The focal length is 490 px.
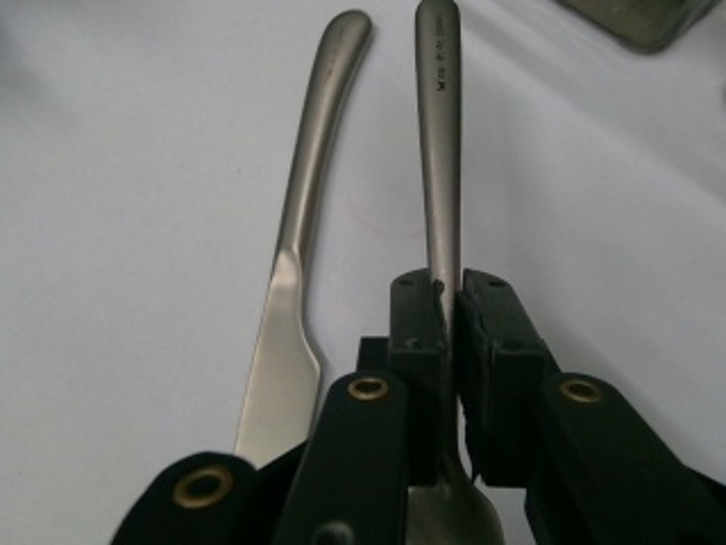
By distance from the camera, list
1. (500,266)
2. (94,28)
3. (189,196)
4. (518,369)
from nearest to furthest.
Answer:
(518,369)
(500,266)
(189,196)
(94,28)

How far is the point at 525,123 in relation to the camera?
16.4 centimetres

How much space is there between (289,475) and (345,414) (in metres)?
0.012

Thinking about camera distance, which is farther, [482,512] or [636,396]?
[636,396]

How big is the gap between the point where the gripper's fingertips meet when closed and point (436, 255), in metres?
0.012

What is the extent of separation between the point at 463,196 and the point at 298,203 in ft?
0.180

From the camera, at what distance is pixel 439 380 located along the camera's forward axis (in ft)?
0.248

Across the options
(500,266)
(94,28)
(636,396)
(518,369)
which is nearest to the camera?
(518,369)

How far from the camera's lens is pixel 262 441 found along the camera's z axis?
0.140m

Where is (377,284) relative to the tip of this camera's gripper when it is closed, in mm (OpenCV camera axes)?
(-12, -3, 41)

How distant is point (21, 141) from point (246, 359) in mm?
138

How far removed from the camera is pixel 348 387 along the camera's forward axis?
72 mm

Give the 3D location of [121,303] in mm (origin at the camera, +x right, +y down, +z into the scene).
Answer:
(-79, 10, 168)

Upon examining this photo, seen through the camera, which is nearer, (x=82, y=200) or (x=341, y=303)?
(x=341, y=303)

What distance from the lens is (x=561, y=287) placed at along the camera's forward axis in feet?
0.463

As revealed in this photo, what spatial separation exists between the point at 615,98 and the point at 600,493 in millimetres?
151

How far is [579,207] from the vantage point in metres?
0.149

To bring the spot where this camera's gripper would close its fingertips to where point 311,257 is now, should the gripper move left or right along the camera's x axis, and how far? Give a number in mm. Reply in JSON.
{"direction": "left", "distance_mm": 33}

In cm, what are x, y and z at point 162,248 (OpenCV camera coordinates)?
(-6.8, -0.8, 17.2)

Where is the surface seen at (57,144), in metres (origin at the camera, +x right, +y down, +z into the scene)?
(-0.119, -0.050, 0.200)

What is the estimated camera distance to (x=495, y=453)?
7.5cm

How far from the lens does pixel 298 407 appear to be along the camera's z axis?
0.142m

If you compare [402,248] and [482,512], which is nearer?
[482,512]

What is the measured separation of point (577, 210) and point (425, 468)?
106 mm

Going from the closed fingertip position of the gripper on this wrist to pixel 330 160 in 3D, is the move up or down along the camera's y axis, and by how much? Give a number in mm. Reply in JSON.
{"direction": "up", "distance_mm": 46}

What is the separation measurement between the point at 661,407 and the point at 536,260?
0.170ft

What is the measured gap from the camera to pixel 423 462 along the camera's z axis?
0.075 meters
